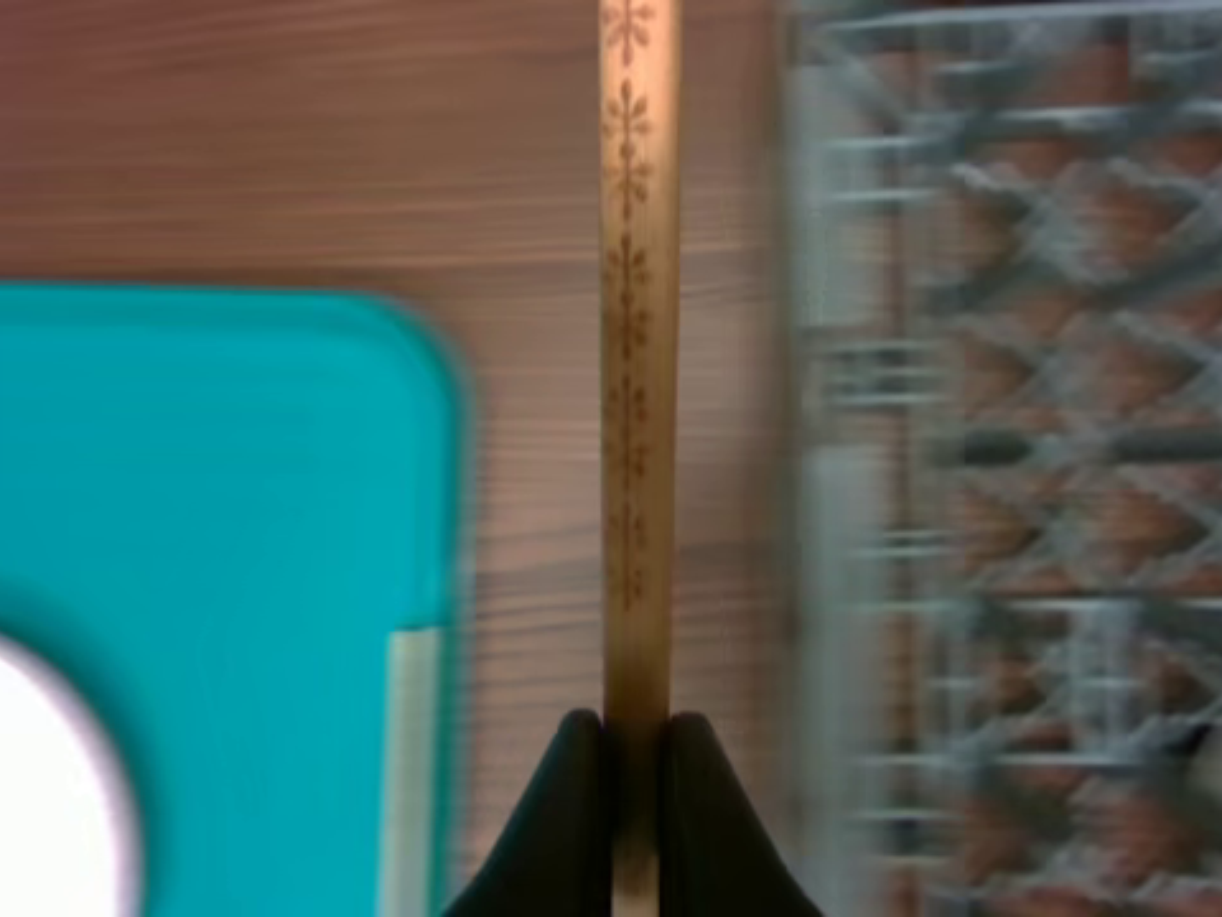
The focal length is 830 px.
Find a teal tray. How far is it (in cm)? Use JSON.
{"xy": [143, 469], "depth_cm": 32.1}
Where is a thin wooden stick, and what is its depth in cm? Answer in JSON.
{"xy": [642, 215], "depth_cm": 7.4}
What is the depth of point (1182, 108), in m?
0.280
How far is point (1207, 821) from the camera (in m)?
0.273
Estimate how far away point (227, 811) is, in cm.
31.6
